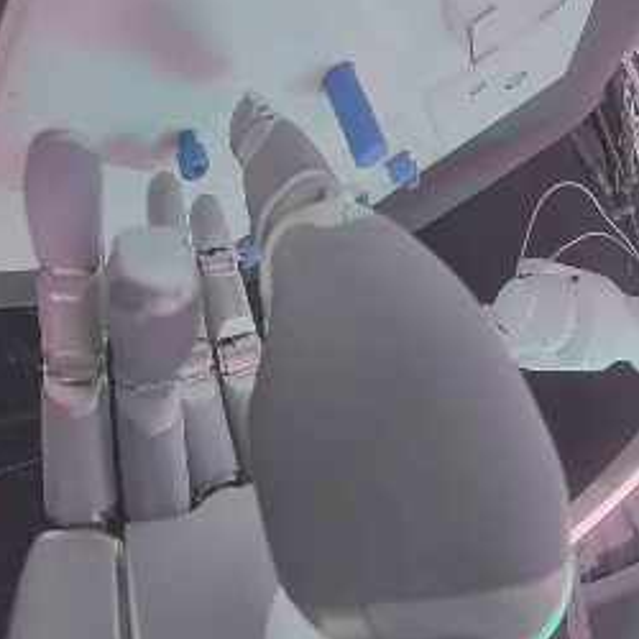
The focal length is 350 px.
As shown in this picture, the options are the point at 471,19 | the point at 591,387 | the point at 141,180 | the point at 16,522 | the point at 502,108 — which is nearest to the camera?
the point at 471,19

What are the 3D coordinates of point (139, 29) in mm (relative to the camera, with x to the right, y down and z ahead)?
(-61, -78, 91)

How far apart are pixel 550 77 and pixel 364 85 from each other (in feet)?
0.88

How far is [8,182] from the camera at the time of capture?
11.2 centimetres

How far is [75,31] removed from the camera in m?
0.08

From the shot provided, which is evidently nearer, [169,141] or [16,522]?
[169,141]

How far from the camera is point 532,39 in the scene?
19.8 centimetres

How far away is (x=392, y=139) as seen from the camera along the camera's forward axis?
0.26 meters

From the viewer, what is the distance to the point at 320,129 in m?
0.20

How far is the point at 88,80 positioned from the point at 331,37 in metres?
0.10

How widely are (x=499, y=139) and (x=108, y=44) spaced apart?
0.48 metres

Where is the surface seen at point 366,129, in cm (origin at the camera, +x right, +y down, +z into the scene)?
(2.1, -6.5, 13.9)

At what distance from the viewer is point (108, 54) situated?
0.09 metres

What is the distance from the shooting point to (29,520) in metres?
0.49

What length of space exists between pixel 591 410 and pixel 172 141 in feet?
3.89

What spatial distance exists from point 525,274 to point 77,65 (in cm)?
42.3

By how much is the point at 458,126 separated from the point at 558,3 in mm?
162

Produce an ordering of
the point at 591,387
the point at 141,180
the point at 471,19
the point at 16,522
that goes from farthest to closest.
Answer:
1. the point at 591,387
2. the point at 16,522
3. the point at 141,180
4. the point at 471,19

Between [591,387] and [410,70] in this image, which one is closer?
[410,70]

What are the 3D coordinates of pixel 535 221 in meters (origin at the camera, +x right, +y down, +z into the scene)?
(0.499, -0.170, 0.695)

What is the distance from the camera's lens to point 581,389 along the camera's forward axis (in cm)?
86.9

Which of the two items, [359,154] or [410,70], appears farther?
[410,70]

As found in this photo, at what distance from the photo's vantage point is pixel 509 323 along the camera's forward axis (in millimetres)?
327
